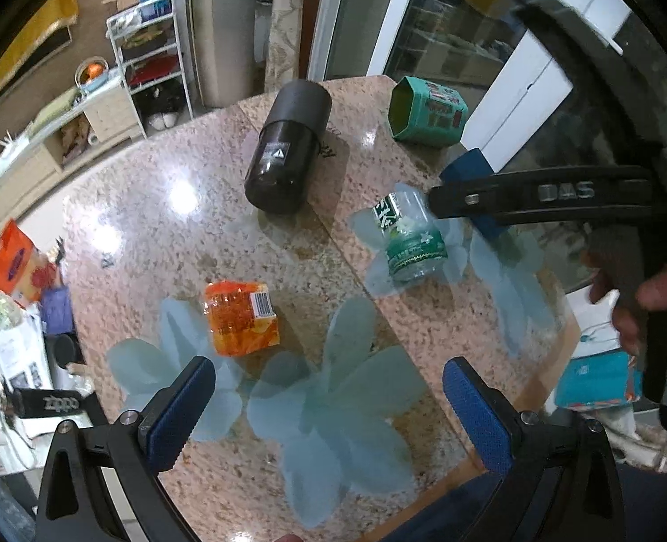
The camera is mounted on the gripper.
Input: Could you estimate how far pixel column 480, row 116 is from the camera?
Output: 62.2 cm
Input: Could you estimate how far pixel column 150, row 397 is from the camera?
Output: 20.6 cm
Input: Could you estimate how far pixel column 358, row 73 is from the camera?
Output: 150.4 cm
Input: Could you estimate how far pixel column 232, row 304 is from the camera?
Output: 19.6 cm
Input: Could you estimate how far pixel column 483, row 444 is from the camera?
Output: 6.8 cm
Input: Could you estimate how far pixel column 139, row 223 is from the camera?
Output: 26.7 cm
